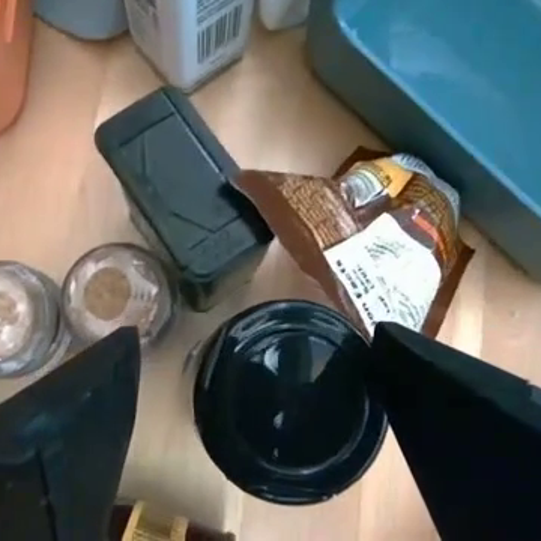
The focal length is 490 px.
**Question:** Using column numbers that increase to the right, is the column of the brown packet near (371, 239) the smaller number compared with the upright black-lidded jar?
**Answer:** no

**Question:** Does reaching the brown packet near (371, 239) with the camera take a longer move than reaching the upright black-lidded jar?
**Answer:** yes

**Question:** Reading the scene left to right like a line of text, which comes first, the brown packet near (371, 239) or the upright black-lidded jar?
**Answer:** the upright black-lidded jar

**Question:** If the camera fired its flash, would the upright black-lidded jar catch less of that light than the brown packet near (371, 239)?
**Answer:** no

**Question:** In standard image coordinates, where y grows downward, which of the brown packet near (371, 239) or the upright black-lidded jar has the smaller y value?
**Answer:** the brown packet

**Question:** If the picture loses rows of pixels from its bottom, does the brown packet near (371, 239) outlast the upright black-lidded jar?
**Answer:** yes

